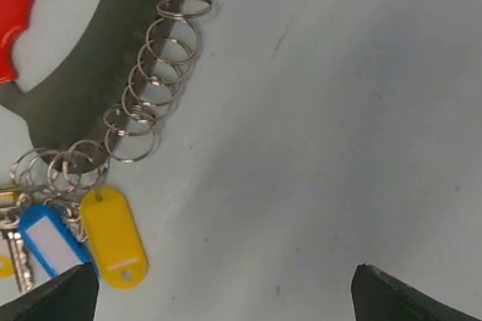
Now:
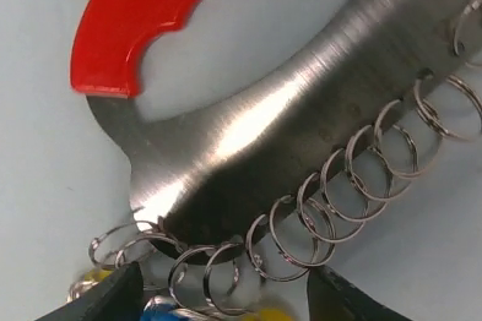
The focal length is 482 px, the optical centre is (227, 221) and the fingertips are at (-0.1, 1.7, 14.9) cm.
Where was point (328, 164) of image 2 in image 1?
[130, 77]
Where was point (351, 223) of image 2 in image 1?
[163, 105]
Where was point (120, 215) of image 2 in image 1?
[24, 150]
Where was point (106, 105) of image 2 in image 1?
[0, 90]
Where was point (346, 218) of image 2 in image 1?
[158, 104]
